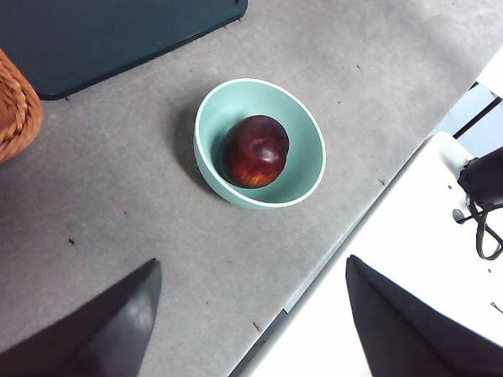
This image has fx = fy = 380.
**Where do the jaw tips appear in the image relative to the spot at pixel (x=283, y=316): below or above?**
above

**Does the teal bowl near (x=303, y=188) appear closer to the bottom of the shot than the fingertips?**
no

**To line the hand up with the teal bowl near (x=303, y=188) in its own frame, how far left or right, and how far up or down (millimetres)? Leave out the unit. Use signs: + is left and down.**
(-42, 56)

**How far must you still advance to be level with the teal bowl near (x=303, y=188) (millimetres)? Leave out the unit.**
204

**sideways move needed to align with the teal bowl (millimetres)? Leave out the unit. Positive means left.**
-42

